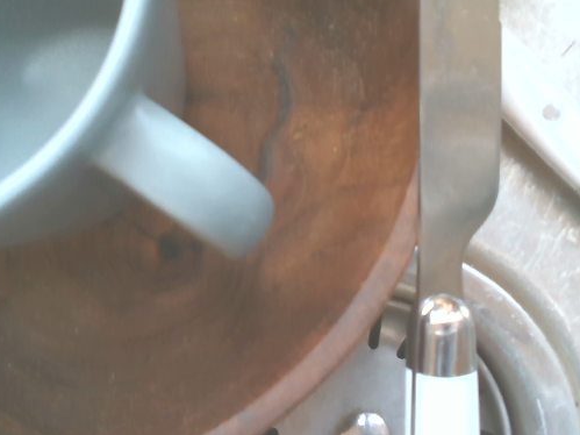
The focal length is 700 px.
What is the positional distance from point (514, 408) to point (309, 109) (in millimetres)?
94

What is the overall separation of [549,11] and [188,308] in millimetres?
127

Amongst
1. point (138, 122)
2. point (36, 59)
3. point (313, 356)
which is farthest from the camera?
point (36, 59)

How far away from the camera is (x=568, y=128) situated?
0.19m

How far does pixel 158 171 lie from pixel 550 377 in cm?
13.0

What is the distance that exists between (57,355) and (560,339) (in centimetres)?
12.8

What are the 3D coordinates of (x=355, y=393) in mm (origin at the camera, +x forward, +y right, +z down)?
(194, 18, 48)

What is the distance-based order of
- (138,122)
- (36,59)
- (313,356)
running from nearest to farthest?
(138,122) → (313,356) → (36,59)

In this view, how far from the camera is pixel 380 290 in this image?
132mm

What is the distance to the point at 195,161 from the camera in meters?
0.11

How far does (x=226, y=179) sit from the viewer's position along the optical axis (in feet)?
0.36

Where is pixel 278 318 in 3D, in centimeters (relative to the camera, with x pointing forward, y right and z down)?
(15.9, -0.3, 2.3)

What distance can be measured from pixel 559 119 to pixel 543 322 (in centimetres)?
5.4

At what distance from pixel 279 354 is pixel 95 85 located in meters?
0.07

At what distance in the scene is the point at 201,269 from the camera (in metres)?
0.18

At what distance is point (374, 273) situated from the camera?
13.4 centimetres

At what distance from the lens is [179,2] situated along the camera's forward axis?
7.28 inches

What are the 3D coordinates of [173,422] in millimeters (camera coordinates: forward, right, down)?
(146, -24, 42)

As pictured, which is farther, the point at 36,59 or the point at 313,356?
the point at 36,59

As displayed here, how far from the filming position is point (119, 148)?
103 millimetres

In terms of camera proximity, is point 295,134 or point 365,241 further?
point 295,134

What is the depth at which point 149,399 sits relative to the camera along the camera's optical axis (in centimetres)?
15.6

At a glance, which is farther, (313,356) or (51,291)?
(51,291)
